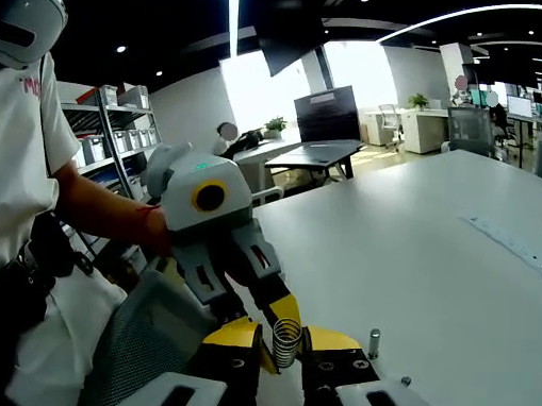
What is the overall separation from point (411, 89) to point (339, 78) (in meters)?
1.764

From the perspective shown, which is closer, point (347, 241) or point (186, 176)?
point (186, 176)

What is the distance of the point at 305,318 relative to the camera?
314mm

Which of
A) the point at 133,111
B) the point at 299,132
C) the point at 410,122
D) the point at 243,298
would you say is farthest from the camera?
the point at 410,122

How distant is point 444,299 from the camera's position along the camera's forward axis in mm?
248

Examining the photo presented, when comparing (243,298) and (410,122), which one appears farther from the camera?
(410,122)

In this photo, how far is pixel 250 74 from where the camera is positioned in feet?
12.403

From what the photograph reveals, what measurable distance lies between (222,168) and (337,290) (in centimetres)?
29.4

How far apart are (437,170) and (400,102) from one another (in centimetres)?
452.6

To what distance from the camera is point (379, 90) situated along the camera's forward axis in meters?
3.983

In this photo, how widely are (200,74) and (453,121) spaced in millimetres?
4075

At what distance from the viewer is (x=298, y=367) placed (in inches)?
9.37

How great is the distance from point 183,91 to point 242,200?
4.488 m

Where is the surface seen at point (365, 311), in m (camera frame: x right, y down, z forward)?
(0.143, 0.162, 0.290)

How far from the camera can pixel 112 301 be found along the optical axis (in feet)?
0.740

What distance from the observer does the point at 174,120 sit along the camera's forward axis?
387.9cm

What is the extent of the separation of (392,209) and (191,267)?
1.739 feet

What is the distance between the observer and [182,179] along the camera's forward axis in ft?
0.507

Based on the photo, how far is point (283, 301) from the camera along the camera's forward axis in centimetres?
15.0

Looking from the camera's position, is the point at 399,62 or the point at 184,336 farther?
the point at 399,62

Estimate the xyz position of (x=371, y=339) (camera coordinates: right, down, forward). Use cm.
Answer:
(11.2, 15.1, 20.1)

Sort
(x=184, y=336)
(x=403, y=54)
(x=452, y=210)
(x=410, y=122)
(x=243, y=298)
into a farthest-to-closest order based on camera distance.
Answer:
(x=403, y=54) → (x=410, y=122) → (x=452, y=210) → (x=243, y=298) → (x=184, y=336)

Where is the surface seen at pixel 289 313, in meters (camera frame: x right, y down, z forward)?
(0.012, 0.076, 0.144)
